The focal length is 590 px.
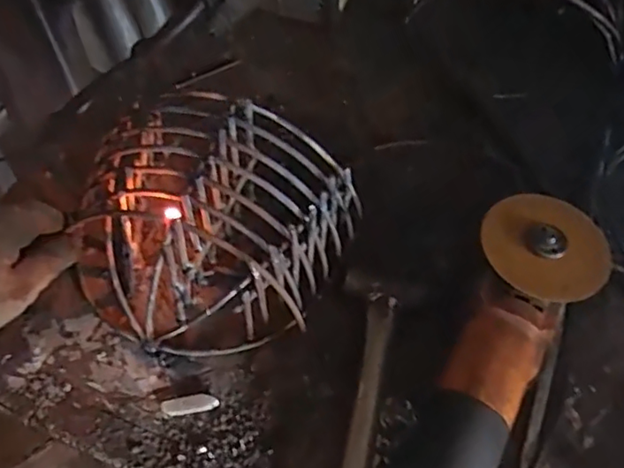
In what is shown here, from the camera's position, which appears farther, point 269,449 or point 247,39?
point 247,39

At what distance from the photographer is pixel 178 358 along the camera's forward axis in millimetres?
461

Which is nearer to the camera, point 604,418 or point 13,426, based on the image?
point 604,418

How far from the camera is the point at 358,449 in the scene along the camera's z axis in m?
0.417

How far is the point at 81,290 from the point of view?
481 millimetres

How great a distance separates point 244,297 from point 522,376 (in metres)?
0.206

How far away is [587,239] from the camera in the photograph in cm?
43.8

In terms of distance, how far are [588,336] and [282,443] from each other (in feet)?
0.899

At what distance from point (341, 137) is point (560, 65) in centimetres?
25.3

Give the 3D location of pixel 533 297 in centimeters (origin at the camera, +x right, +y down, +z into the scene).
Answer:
(16.3, 4.7, 43.2)

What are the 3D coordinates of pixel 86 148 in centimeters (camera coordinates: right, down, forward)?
(-21.8, -8.2, 56.5)

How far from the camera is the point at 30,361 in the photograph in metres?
0.442

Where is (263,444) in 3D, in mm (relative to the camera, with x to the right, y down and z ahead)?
(-35, 154, 429)

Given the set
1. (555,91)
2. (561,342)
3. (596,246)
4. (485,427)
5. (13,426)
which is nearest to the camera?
(485,427)

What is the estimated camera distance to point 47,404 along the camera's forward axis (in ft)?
1.404

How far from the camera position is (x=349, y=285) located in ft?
1.592

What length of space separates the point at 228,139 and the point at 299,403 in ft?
0.684

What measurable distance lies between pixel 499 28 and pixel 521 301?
0.449m

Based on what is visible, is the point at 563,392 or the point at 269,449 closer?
the point at 269,449

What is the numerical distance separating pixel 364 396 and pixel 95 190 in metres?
0.263

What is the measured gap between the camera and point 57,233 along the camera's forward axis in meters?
0.462

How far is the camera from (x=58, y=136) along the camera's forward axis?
65.6 cm

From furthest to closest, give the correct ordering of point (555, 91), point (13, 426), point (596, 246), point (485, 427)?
point (13, 426)
point (555, 91)
point (596, 246)
point (485, 427)
